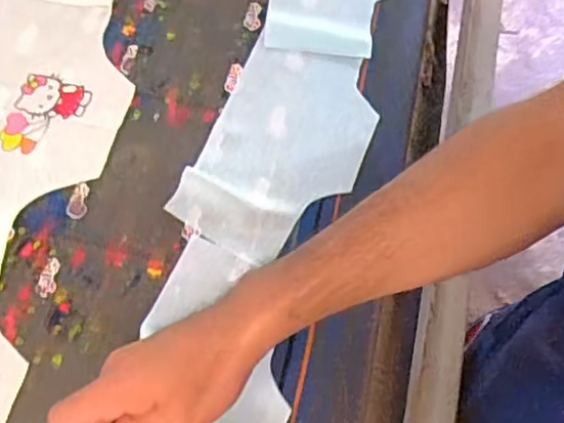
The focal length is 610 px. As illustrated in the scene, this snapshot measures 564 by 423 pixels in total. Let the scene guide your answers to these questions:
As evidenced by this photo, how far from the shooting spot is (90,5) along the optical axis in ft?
2.14

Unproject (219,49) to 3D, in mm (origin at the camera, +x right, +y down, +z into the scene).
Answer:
(-60, -158, 632)

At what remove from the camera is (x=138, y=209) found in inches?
21.84

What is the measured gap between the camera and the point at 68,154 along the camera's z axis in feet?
1.89

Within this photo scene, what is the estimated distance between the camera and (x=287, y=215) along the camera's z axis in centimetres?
53.9

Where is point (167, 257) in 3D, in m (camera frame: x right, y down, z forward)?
(-0.097, 0.042, 0.529)

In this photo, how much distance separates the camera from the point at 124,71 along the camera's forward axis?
2.033 ft

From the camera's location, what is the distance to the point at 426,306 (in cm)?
47.8

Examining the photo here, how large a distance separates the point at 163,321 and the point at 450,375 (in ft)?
0.78

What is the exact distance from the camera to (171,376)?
0.38 m

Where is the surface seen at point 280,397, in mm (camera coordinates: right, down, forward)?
(0, 149, 470)

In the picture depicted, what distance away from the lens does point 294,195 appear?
550 millimetres

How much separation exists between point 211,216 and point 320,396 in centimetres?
18.1

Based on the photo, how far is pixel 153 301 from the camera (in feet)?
1.68
